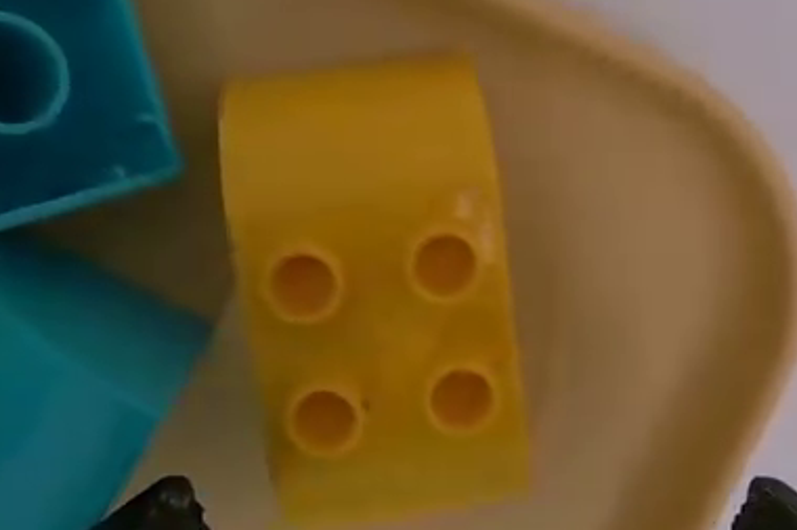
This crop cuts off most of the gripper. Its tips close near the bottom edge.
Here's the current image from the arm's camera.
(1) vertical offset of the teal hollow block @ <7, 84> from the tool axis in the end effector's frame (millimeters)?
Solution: The up/down move of the end effector in its own frame that lines it up with the teal hollow block @ <7, 84> is 46 millimeters up.
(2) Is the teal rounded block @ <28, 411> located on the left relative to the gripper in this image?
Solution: Yes.
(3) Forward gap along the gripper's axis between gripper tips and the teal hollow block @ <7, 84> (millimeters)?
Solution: About 22 millimeters along the axis.
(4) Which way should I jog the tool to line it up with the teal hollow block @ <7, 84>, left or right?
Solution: The answer is left.
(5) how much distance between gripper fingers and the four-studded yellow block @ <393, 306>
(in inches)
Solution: The fingertips are 1.0 inches from the four-studded yellow block @ <393, 306>.
